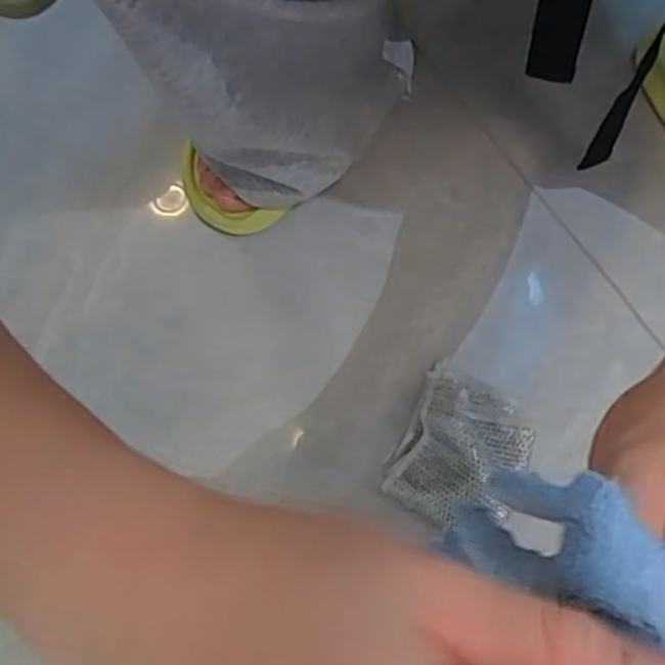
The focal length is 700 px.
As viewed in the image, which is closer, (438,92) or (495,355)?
(495,355)

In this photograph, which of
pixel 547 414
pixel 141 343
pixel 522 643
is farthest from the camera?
pixel 141 343

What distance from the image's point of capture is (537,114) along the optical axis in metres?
0.589

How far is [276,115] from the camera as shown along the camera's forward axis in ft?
1.399

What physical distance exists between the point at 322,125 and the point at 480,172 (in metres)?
0.150

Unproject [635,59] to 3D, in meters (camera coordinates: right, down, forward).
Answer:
(0.256, -0.230, 0.587)

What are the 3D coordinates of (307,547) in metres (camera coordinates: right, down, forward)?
(-0.005, 0.045, 0.144)

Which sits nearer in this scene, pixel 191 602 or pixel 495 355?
pixel 191 602

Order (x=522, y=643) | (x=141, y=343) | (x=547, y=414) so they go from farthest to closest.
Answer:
(x=141, y=343) > (x=547, y=414) > (x=522, y=643)

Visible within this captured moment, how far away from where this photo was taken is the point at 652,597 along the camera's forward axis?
156 millimetres

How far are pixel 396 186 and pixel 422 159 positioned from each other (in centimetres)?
3.3

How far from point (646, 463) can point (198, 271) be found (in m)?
0.410

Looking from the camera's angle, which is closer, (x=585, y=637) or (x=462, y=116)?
(x=585, y=637)

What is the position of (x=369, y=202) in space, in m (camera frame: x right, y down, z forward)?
(0.030, -0.104, 0.552)

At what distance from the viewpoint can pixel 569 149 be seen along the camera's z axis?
0.574m

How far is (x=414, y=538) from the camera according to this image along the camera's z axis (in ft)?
1.518

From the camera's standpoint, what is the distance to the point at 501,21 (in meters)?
0.622

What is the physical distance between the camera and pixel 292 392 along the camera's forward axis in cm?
50.5

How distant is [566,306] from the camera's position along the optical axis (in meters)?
0.517

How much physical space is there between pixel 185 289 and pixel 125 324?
5.4 centimetres

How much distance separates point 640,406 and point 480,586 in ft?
0.335

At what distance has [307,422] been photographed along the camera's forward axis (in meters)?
0.493

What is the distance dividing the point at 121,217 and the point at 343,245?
7.19 inches
